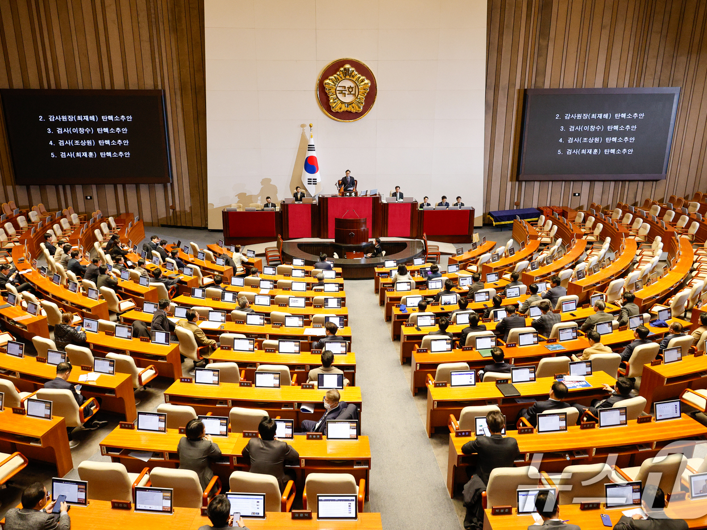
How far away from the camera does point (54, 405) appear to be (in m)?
5.38

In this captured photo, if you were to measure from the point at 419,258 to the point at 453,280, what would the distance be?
323cm

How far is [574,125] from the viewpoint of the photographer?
1739 centimetres

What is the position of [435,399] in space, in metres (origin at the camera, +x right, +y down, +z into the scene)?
(0.91, 1.51, 5.57)

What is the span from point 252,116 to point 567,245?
10.8 meters

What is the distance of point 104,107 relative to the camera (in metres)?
16.4

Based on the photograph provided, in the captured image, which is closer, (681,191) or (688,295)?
(688,295)

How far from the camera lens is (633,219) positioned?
16.5 meters

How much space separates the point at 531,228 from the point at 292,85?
907cm

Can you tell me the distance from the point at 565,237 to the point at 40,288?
1352 cm

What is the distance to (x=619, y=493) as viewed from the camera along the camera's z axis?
377cm

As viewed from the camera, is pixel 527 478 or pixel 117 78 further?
pixel 117 78

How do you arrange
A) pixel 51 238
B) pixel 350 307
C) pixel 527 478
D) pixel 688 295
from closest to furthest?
pixel 527 478 → pixel 688 295 → pixel 350 307 → pixel 51 238

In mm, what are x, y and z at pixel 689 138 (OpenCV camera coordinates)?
(12232, -4615, 18187)

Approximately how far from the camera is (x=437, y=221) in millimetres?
15624

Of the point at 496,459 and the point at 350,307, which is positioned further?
the point at 350,307

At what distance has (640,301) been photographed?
8.64 meters

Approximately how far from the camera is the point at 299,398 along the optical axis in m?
5.46

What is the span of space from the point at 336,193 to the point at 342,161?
3.86ft

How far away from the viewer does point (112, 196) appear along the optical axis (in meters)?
17.6

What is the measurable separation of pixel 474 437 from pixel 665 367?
117 inches

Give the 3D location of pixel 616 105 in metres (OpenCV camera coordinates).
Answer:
(9.08, -5.52, 17.23)

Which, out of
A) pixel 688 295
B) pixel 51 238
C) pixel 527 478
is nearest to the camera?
pixel 527 478
